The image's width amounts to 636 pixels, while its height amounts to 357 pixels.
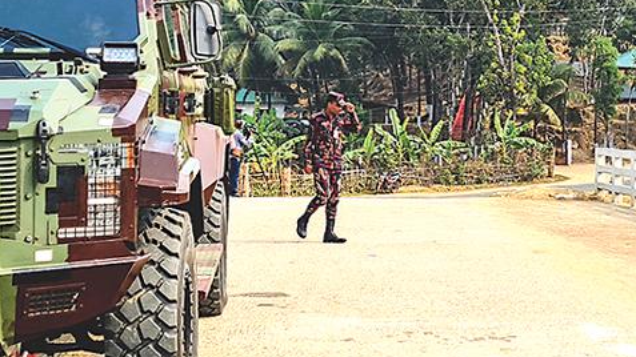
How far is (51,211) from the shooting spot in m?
5.25

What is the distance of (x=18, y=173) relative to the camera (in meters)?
5.19

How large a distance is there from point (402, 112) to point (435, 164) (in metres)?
20.0

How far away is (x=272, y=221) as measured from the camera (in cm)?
1841

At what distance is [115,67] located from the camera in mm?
6087

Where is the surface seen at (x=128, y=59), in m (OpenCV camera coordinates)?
(-0.91, -0.57, 6.06)

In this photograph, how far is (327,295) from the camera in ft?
34.9

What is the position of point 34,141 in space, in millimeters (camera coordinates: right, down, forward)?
(-1178, -151, 5225)

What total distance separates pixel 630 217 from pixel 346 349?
12.7 m

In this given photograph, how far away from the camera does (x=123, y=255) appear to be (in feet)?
17.7

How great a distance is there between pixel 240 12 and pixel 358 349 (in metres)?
45.9

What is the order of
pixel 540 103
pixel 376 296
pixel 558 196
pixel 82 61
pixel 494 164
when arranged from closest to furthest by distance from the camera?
1. pixel 82 61
2. pixel 376 296
3. pixel 558 196
4. pixel 494 164
5. pixel 540 103

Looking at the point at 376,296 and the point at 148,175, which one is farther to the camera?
the point at 376,296

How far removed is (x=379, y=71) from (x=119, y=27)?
55.2 m

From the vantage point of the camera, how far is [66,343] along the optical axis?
19.3ft

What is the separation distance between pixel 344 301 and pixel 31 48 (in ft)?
14.6

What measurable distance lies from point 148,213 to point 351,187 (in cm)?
3066

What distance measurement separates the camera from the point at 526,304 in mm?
9989

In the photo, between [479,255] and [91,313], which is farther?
[479,255]

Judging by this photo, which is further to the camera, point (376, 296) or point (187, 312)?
point (376, 296)

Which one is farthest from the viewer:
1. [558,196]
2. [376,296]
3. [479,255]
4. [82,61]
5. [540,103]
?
[540,103]

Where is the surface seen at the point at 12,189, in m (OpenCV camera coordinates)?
(-1.25, 0.05, 5.18)

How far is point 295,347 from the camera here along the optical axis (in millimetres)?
8255
